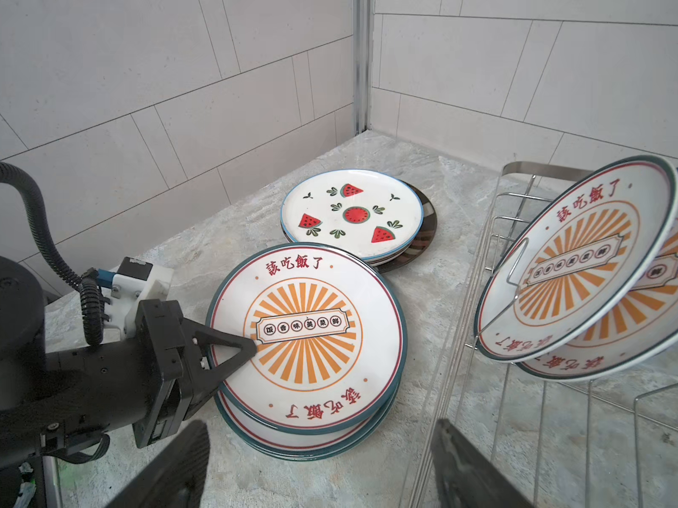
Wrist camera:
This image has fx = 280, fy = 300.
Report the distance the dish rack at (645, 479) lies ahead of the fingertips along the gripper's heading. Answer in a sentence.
The remaining forward travel before the fingers are even with the dish rack is 6.9cm.
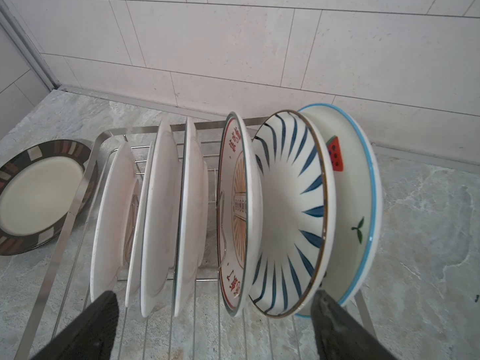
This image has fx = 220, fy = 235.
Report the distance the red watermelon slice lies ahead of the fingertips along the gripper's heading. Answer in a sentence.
The remaining forward travel before the fingers are even with the red watermelon slice is 13.9cm.
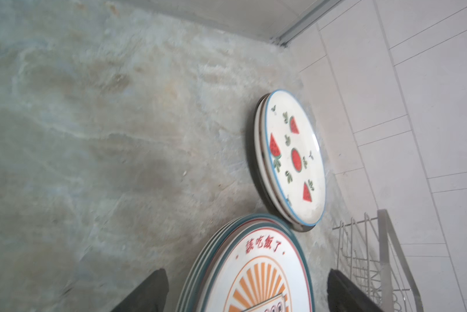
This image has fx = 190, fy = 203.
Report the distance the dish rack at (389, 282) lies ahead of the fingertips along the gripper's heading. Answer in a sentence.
The remaining forward travel before the fingers are even with the dish rack is 11.9cm.
